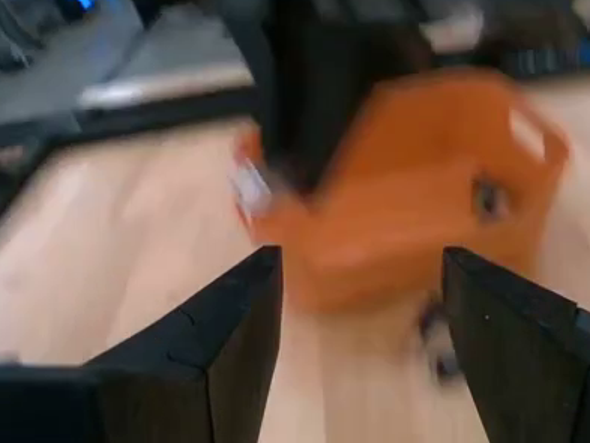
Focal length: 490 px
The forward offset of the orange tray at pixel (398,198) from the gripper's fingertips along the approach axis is 0.26 m.
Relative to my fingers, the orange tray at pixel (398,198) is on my right.
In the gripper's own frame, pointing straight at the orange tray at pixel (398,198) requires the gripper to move down.
